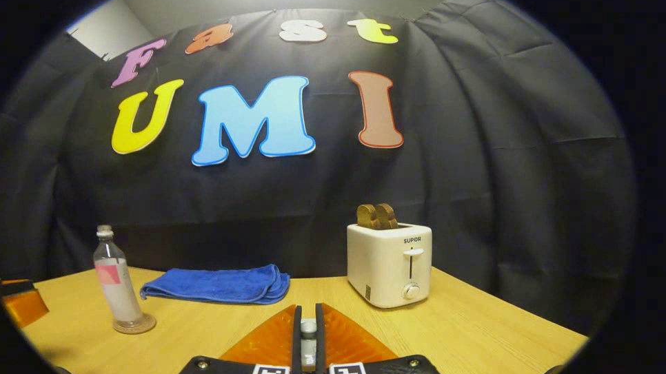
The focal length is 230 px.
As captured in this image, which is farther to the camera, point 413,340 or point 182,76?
point 182,76

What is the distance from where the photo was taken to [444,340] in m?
0.21

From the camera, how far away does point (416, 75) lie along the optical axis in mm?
696

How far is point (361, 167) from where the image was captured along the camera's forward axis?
0.60 m

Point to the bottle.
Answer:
(115, 281)

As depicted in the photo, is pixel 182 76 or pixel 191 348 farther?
pixel 182 76

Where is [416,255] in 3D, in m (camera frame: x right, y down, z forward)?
(0.149, 0.130, 0.346)

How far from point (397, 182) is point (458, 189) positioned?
0.20 meters

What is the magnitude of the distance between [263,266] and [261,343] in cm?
50.5

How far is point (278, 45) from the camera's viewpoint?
2.112ft

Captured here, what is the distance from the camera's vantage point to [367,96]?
2.112 feet

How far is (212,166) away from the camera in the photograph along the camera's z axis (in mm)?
528

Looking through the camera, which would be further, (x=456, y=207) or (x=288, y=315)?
(x=456, y=207)

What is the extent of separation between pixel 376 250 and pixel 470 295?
0.837 feet

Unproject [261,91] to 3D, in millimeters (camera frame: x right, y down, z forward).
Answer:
(-203, -337, 588)

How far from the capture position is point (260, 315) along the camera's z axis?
0.32m

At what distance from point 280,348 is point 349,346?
33 millimetres

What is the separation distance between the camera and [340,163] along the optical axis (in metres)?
0.59
